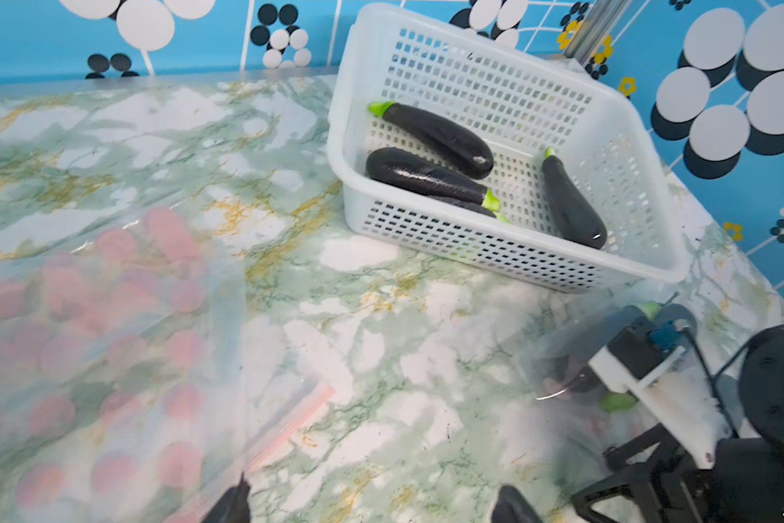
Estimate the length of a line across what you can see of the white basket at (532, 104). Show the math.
Physical size ≈ 35.5 cm
Edges: (331, 106), (670, 204)
Size in the image = √((670 − 331)² + (204 − 106)²) = 353 px
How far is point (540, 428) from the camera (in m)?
0.40
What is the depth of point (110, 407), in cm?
31.3
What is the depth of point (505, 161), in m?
0.57
